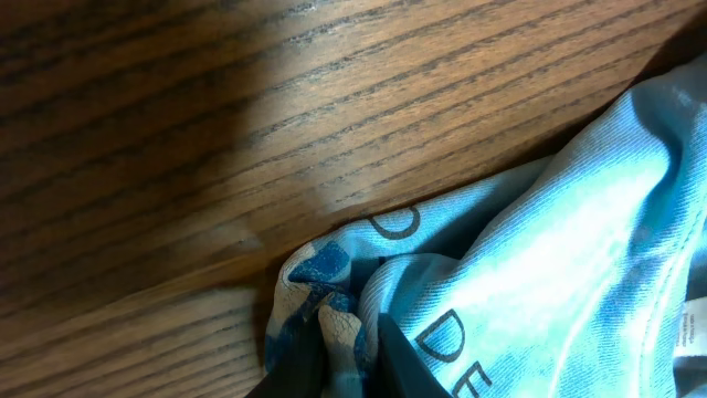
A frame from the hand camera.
Q1. If you stretched a string from the surface at (x=81, y=198) straight to the surface at (x=418, y=29), how long would it be (centimetres)? Reply in plain English.
A1. That's roughly 8.1 cm.

Q2. How far are the surface at (x=248, y=208) and the surface at (x=542, y=314) from each other (centimetres)? Reply in plain English.
A2. 10.0 cm

Q3. What's the camera's distance to the surface at (x=418, y=29) (centimetres)? Reply in plain English.
A3. 8.2 cm or so.

Q4. I'm trying to tell which is farther from the camera, the surface at (x=610, y=210) or the surface at (x=407, y=27). Reply in plain English.
A4. The surface at (x=610, y=210), I'd say.

